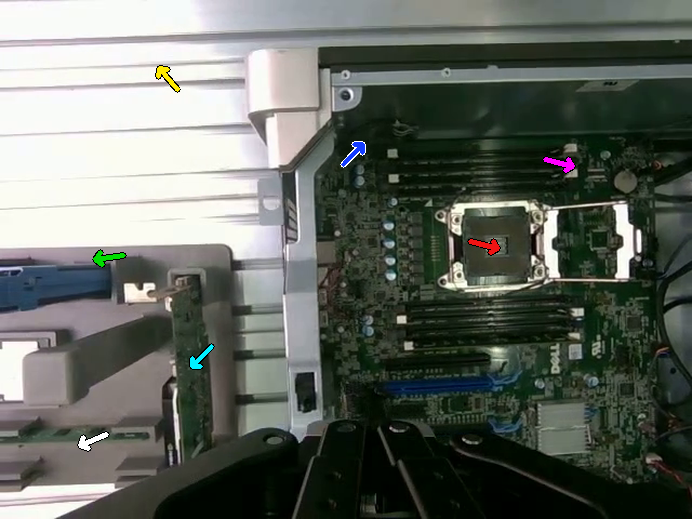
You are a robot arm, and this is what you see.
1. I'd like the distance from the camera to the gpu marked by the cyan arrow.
Maybe 12.4 inches.
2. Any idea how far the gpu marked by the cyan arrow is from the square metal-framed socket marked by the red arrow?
Around 10.3 inches, point to point.
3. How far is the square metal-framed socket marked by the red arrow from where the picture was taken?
Maybe 14.1 inches.
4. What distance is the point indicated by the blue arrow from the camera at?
It's roughly 13.8 inches from the lens.
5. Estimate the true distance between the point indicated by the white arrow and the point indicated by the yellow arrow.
About 13.0 inches, straight-line.
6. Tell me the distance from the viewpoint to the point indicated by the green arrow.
Maybe 14.2 inches.
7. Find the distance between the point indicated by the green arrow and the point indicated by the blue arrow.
Close to 9.7 inches.
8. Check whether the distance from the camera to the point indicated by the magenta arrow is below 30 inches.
Yes
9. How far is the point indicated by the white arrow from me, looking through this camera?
I'd say 14.3 inches.
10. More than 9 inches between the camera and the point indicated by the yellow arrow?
Yes
